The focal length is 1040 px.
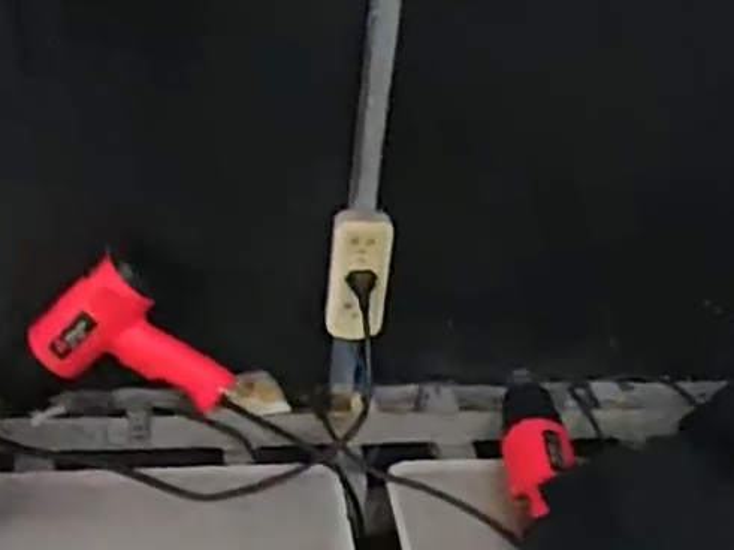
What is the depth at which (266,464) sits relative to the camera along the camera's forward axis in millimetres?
1073

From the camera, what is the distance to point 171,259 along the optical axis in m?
1.135

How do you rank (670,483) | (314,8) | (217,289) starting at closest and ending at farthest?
(314,8) → (670,483) → (217,289)

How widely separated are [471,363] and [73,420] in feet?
1.502

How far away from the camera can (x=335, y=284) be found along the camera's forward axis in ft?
3.538

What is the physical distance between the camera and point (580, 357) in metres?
1.234

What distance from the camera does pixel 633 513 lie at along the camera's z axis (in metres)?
0.992

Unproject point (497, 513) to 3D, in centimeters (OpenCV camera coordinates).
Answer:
(12.9, 23.6, 103.2)

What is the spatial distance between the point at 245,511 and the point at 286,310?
23.9 cm

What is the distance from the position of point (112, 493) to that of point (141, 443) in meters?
0.107

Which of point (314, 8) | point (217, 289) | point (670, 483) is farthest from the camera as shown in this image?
point (217, 289)

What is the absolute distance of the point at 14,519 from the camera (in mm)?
941

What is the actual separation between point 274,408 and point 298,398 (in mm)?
60

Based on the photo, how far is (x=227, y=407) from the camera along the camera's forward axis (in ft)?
3.551

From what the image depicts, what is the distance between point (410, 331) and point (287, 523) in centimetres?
31.9

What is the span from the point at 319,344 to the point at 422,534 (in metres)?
0.238

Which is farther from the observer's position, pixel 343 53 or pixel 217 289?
pixel 217 289

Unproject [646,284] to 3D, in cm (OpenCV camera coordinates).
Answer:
(29.9, 1.0, 111.6)

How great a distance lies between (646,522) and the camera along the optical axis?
3.220 ft

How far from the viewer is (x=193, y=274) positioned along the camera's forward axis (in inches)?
44.89

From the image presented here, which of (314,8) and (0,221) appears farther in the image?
(0,221)

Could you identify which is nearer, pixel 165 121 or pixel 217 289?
pixel 165 121

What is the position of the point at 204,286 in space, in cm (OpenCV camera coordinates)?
(-18.0, 1.2, 114.6)
